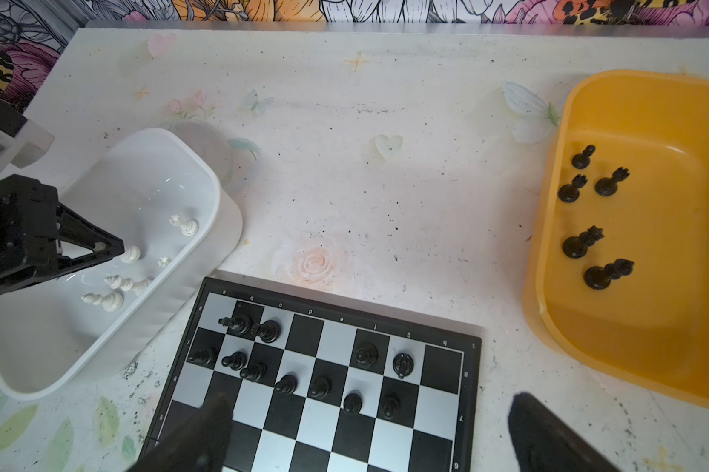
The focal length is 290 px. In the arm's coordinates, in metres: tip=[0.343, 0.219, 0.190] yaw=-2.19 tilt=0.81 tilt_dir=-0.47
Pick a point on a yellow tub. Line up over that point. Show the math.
Yellow tub: pixel (589, 86)
Where the gripper would land: (397, 373)
Gap right in the picture: about 0.185 m
Gap up in the picture: about 0.226 m
Picture right, in the arm's axes = (cos(yaw), sin(yaw)) = (cos(-2.19), sin(-2.19)) = (-0.580, -0.814)
Picture up, in the arm's axes = (-sin(yaw), cos(yaw)) = (0.814, -0.580)
Move = gap right * picture right + gap up * picture up = 0.185 * (-0.580, -0.814) + 0.226 * (0.814, -0.580) = (0.077, -0.282) m
Target = tip + move = (0.343, 0.219) + (0.077, -0.282) = (0.420, -0.063) m
Distance to move = sqrt(0.077^2 + (-0.282)^2) = 0.292 m
Lined up before moving (within 0.02 m)? 0.292 >= 0.02, so no
